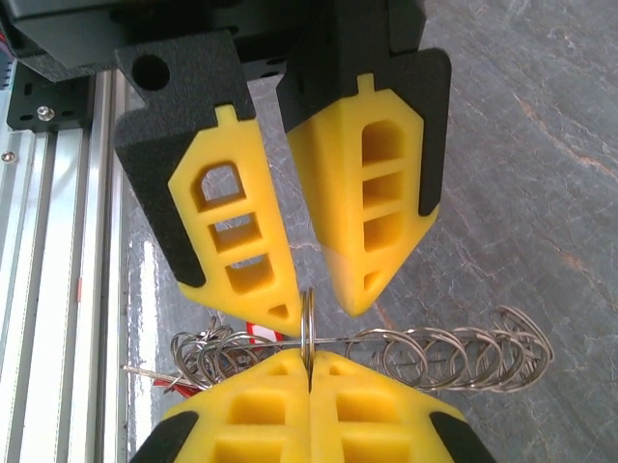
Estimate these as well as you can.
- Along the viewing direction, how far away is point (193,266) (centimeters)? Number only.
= 8.4
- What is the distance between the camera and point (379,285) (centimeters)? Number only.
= 10.6
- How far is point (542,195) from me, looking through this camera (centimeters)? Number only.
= 33.9
